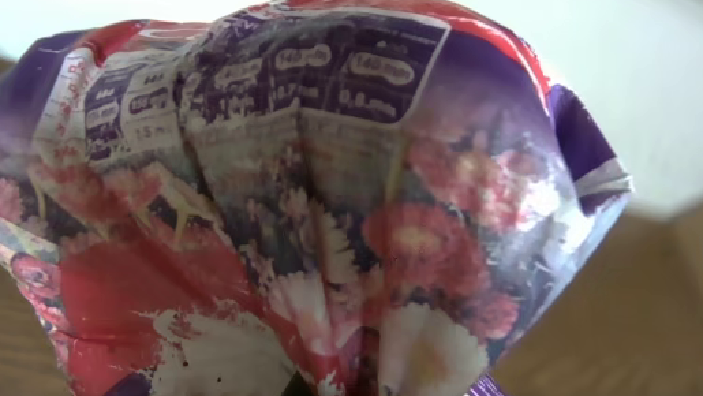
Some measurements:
<question>depth from camera for the spot at pixel (53, 27)</question>
<answer>45.2 centimeters</answer>
<question>Can you estimate how far the spot at pixel (53, 27) is from the spot at pixel (687, 206)?</question>
<answer>112.9 centimeters</answer>
<question>Which lies at a shorter distance from the camera: the spot at pixel (687, 206) or the spot at pixel (680, 161)?</question>
<answer>the spot at pixel (680, 161)</answer>
<question>Let me check the distance from the spot at pixel (680, 161) to the spot at pixel (612, 130).</question>
<answer>21.1 centimeters</answer>
<question>Please report the distance between the lens and the spot at pixel (621, 97).</question>
<answer>62.6 centimeters</answer>
<question>Tell me the distance from the camera to the spot at pixel (612, 130).</question>
<answer>69.2 centimeters</answer>
<question>Nearer to camera: the spot at pixel (567, 320), or the spot at pixel (558, 70)?</question>
<answer>the spot at pixel (558, 70)</answer>
